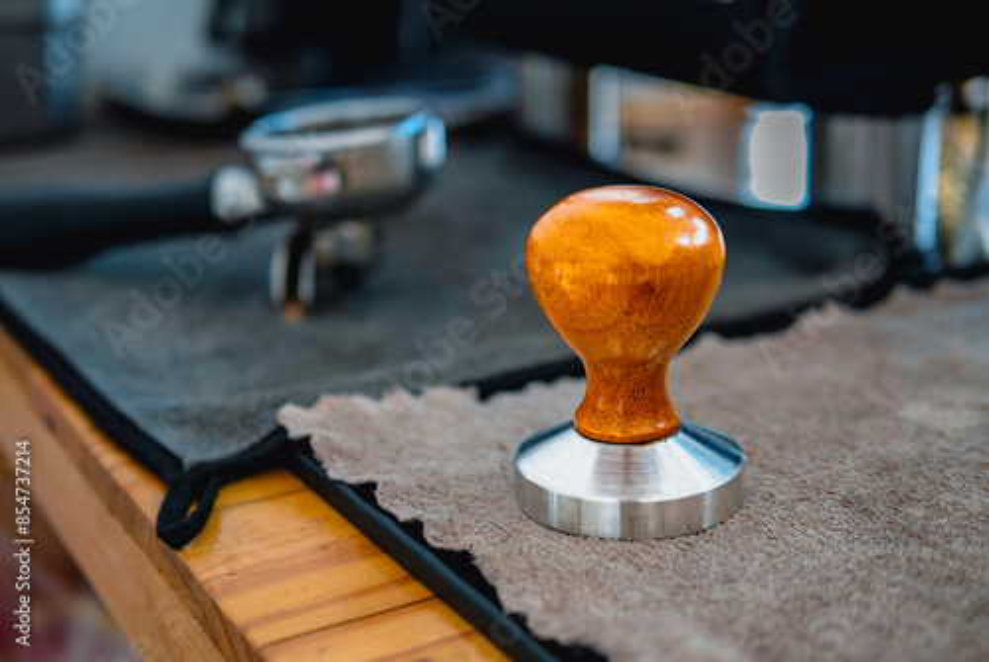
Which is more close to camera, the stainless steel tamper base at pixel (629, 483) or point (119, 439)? The stainless steel tamper base at pixel (629, 483)
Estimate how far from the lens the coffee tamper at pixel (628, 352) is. About 17.2 inches
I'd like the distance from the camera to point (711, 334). About 23.3 inches
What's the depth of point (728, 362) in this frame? About 22.4 inches
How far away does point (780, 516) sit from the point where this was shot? About 17.7 inches
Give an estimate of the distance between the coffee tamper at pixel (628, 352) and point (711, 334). About 6.3 inches
